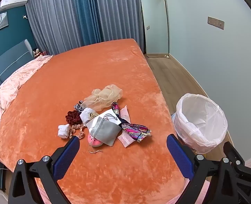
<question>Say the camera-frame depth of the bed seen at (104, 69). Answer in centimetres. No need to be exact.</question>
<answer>73 centimetres</answer>
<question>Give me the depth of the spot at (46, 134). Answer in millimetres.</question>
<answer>377 millimetres</answer>
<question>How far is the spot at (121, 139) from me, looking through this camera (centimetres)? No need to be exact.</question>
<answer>34 centimetres</answer>
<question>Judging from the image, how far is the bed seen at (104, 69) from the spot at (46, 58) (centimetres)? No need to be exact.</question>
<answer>152 centimetres</answer>
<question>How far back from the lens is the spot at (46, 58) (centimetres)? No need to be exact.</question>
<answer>139 centimetres</answer>
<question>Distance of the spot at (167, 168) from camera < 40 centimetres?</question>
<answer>yep</answer>
